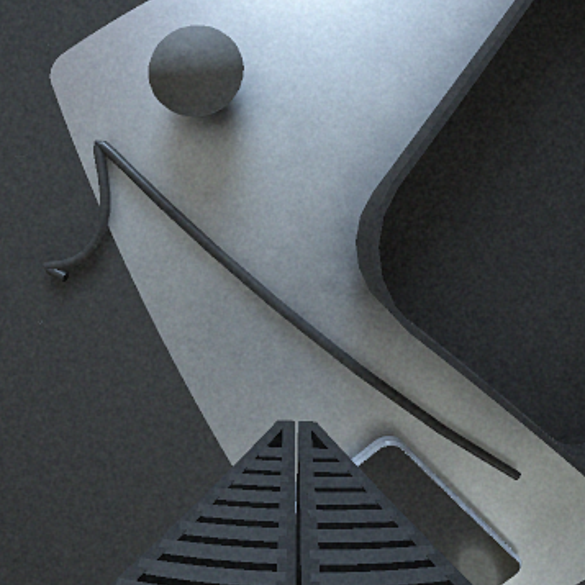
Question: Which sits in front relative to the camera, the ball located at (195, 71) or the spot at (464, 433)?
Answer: the ball located at (195, 71)

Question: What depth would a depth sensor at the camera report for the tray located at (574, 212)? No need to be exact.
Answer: 177 mm

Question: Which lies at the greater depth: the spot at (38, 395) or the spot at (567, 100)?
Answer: the spot at (38, 395)

